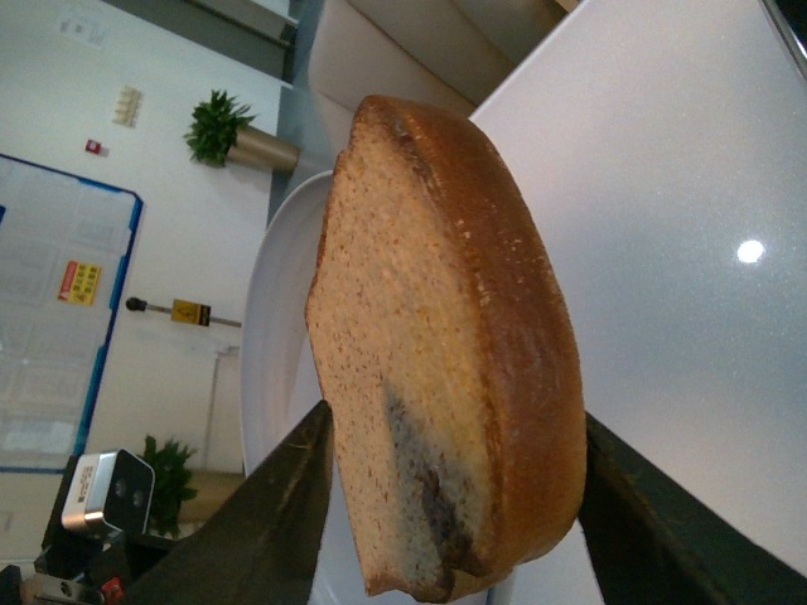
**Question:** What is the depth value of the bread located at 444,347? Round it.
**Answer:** Somewhere near 8cm.

